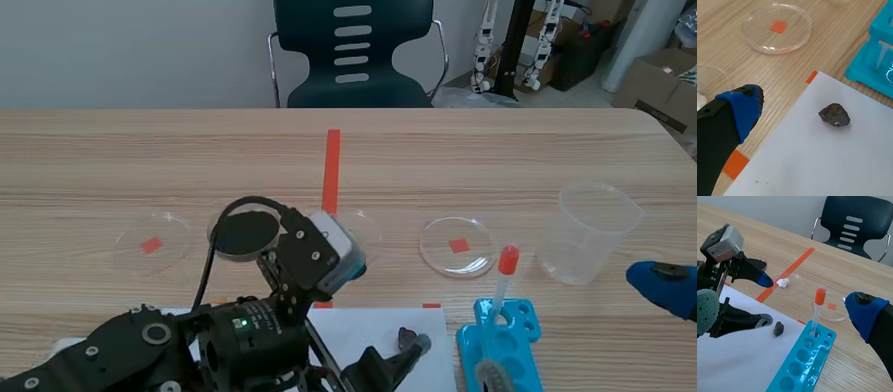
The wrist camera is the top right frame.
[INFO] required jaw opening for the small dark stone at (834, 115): 2.1 centimeters.
